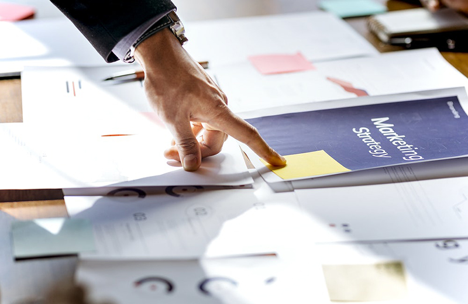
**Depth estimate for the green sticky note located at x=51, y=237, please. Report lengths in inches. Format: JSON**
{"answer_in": 30.4}

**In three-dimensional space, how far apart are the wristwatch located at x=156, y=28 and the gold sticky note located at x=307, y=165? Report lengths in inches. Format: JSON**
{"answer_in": 8.7}

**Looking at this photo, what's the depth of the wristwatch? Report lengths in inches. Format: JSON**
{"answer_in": 35.1}

